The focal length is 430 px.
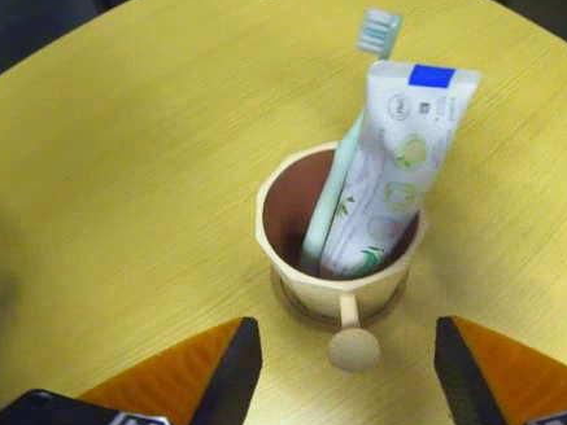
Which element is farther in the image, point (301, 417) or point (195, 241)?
point (195, 241)

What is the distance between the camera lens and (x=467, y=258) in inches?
10.53

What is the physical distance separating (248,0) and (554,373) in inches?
20.03

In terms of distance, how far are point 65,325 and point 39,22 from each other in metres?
0.79

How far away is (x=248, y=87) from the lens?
37.6 centimetres

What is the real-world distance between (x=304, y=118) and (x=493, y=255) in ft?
0.66

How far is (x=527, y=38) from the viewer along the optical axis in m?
0.34

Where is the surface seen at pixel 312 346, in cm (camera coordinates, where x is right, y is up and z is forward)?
(1.6, -10.1, 26.2)

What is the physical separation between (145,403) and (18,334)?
285 mm

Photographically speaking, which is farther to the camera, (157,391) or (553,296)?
(553,296)

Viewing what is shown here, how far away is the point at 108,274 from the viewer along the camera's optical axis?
12.22 inches

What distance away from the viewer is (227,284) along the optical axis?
0.956 feet

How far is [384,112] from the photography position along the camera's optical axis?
0.450 feet

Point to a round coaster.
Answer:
(296, 306)

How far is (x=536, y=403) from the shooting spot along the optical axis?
0.08 metres

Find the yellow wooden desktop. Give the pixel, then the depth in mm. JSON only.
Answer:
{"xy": [83, 182], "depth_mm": 358}

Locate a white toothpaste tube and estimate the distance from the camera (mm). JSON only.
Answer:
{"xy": [397, 162], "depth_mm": 146}

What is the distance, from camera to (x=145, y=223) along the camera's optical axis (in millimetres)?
326

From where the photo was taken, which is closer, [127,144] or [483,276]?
[483,276]

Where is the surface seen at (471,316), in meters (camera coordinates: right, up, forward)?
(0.119, -0.083, 0.249)
